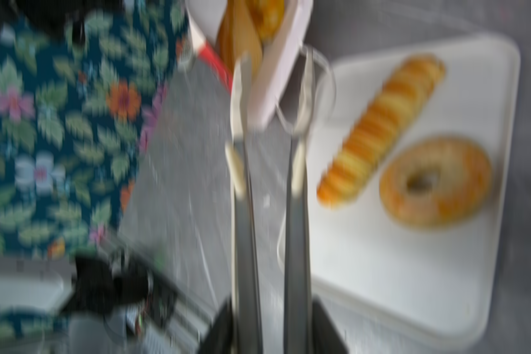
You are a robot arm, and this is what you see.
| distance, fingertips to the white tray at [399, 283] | 20.2cm |
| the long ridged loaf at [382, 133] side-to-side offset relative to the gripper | 13.4cm right |
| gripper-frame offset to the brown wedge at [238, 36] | 5.1cm left / 13.6cm up / 37.9cm forward |
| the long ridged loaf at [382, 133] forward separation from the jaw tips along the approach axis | 19.1cm |
